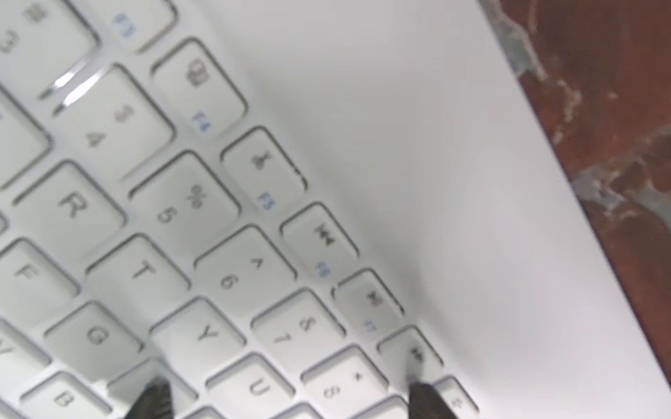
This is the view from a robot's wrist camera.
### In this image, is point (x=151, y=265) over 20 centimeters away from the camera? Answer yes or no.
no

### Tell me the distance from the viewpoint to point (x=282, y=286). No need to be exact.
9 centimeters

### Depth of point (x=387, y=229) from the viewer? No need to be exact.
9 centimeters

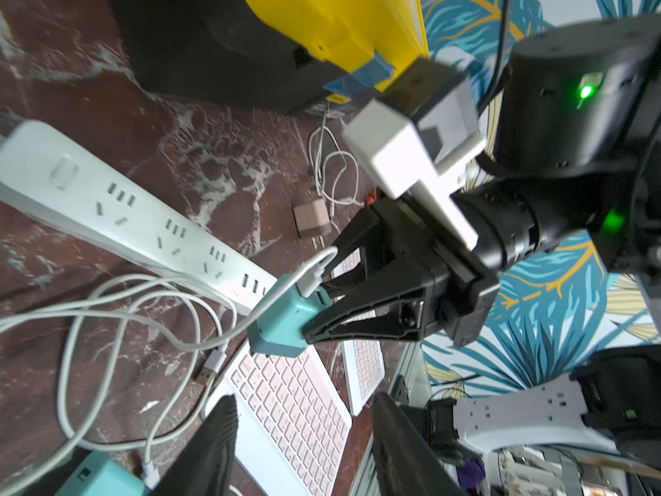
### In this image, is point (x=434, y=153) over 20 centimeters away from the camera? Answer yes or no.
no

### Tell me the distance from the viewpoint to point (x=139, y=132). No need to be exact.
21 centimeters

### Depth of point (x=525, y=204) from the viewer? No need to be exact.
19 centimeters

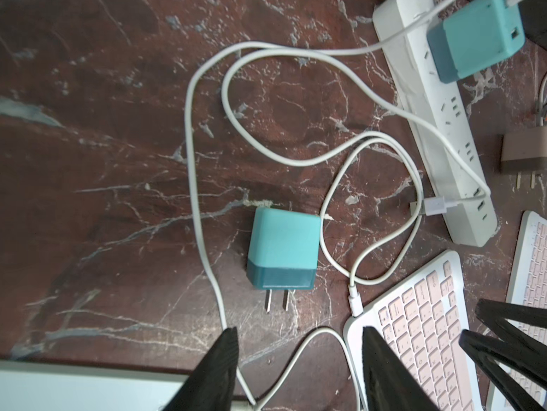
### In this image, is point (x=389, y=342) over 9 centimeters away from the camera? Answer yes or no.
yes

### Tell me the distance from the viewpoint to point (x=233, y=146). No need to be exact.
15 centimeters

### Depth of point (x=203, y=265) from the viewer? No need to be exact.
15 centimeters

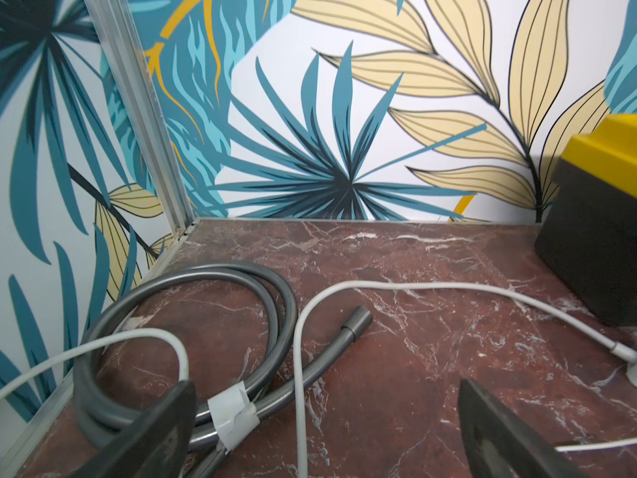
### In this image, is point (x=482, y=238) over 81 centimeters away from the camera? Answer yes or no.
no

### Tell me the distance from the viewpoint to point (x=343, y=375). No need to be exact.
26 centimeters

### Depth of point (x=348, y=448) from the viewer? No need to be exact.
21 centimeters

